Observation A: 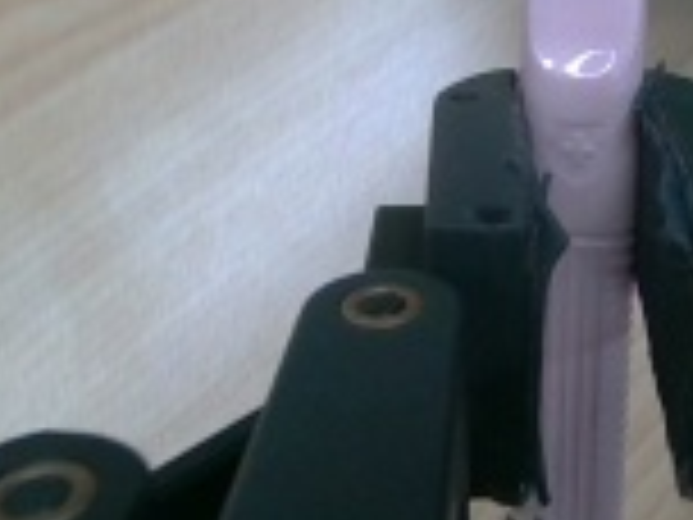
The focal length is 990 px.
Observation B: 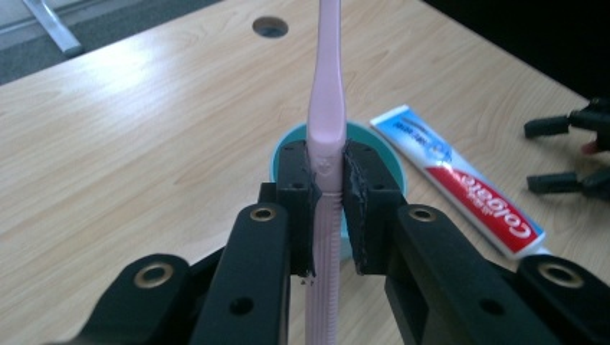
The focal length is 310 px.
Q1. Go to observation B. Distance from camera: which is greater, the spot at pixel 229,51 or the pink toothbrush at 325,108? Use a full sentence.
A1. Between the spot at pixel 229,51 and the pink toothbrush at 325,108, the one lying at greater depth is the spot at pixel 229,51.

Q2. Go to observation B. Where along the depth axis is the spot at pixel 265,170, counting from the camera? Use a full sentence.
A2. In camera coordinates, the spot at pixel 265,170 has a depth of 0.308 m.

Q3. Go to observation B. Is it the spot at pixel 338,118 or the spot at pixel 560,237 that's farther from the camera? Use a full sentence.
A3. Looking at the spot at pixel 338,118 and the spot at pixel 560,237, the one further back is the spot at pixel 560,237.

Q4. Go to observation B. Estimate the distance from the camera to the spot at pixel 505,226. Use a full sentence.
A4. Measured from the camera, the spot at pixel 505,226 is 0.272 m away.

